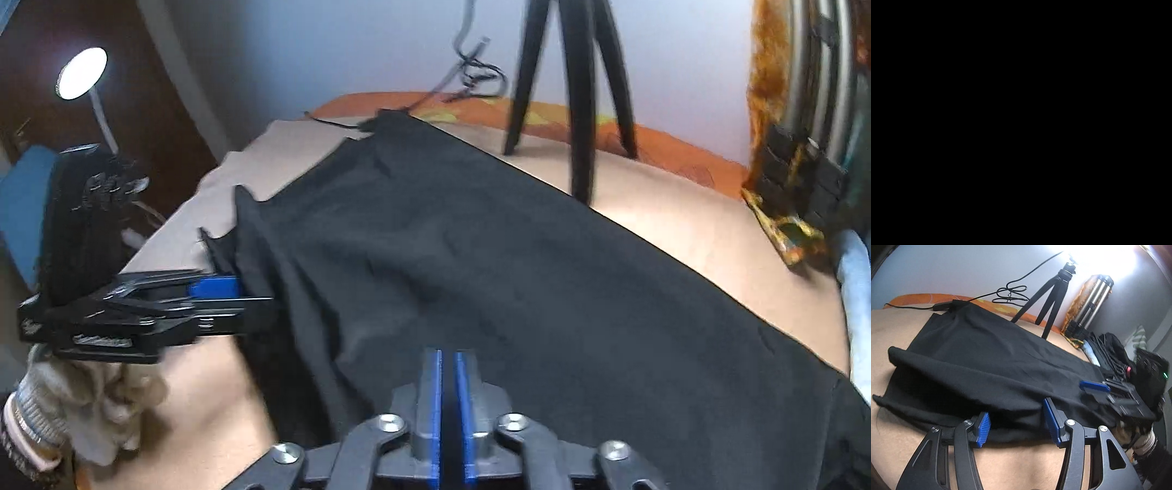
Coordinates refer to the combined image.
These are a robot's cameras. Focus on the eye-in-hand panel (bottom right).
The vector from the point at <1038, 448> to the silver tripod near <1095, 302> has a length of 42.4cm.
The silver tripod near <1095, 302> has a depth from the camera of 27.2cm.
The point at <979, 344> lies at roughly 16.0cm from the camera.
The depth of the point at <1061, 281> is 17.7cm.
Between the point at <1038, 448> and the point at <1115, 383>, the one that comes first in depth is the point at <1038, 448>.
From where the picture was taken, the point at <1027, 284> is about 27.2cm away.
